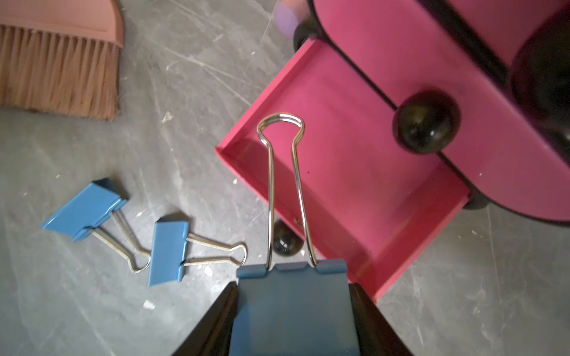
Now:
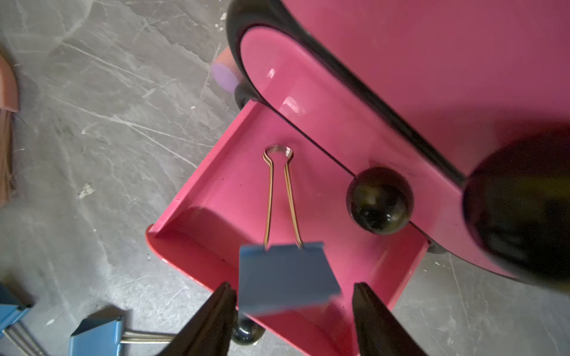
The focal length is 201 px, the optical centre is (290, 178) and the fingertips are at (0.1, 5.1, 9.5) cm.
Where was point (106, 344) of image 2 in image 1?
[176, 238]
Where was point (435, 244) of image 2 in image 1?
[475, 195]
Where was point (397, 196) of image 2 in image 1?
[445, 114]
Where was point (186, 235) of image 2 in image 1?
[241, 162]
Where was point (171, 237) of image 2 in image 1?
[231, 158]
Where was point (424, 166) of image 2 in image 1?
[478, 80]
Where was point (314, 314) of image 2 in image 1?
[341, 250]
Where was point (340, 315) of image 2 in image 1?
[366, 256]
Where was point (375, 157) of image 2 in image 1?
[425, 79]
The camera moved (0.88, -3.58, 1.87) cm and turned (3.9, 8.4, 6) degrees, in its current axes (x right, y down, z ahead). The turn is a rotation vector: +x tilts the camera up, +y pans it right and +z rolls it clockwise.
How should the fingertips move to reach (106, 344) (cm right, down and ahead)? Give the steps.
Match in image 1: (176, 238)
Lens distortion: small
With the camera's turn undone = (176, 238) rotated by (-3.9, -8.4, -6) degrees = (138, 275)
Disparity in y = 275 - 344 = -69 px
Pixels from centre = 275 - 178 = 97 px
Depth = (focal length * move down - pixels from centre * move ahead) / disparity = (201 * (-3.58) - 97 * 1.87) / (-69) = (-719.58 - 181.39) / (-69) = -900.97 / (-69) = 13.1 cm
Right of the camera ≈ -12.1 cm
Down from the camera ≈ 10.1 cm
Offset = (right, down, depth) - fingertips = (-12.1, 10.1, 13.1) - (0.1, 5.1, 9.5) = (-12.2, 5.0, 3.6) cm
Between the fingers? no
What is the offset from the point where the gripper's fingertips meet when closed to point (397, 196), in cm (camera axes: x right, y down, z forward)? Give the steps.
Match in image 1: (445, 114)
Lens distortion: small
With the camera's turn undone = (445, 114) rotated by (-3.9, -8.4, -6) degrees = (394, 121)
Disparity in y = 121 - 196 = -75 px
Pixels from centre = 121 - 178 = -57 px
Depth = (focal length * move down - pixels from centre * move ahead) / disparity = (201 * (-3.58) - (-57) * 1.87) / (-75) = (-719.58 - (-106.59)) / (-75) = -612.99 / (-75) = 8.2 cm
Right of the camera = (x - centre x) * depth / focal length = (397 - 290) * 8.2 / 201 = 4.4 cm
Down from the camera = (y - centre y) * depth / focal length = (196 - 178) * 8.2 / 201 = 0.7 cm
Offset = (right, down, depth) - fingertips = (4.4, 0.7, 8.2) - (0.1, 5.1, 9.5) = (4.3, -4.4, -1.3) cm
Between the fingers? no
